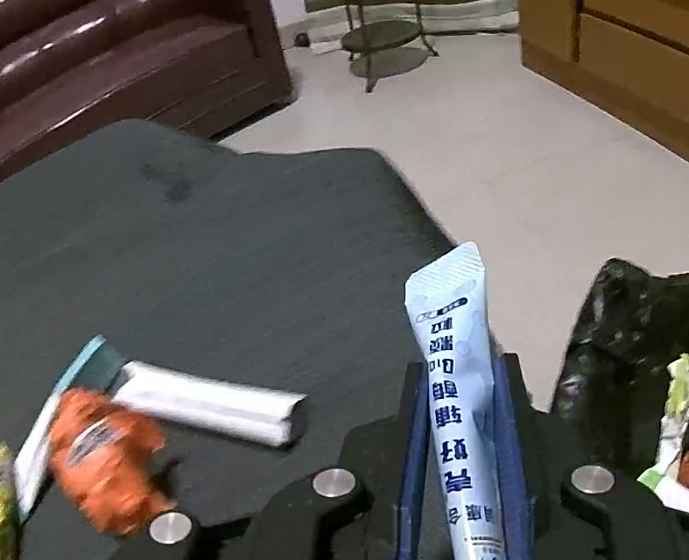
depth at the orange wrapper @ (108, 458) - 15 centimeters
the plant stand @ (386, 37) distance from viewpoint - 172 centimeters
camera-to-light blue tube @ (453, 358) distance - 11 centimeters
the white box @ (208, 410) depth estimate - 19 centimeters
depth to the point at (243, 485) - 17 centimeters
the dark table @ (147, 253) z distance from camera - 28 centimeters
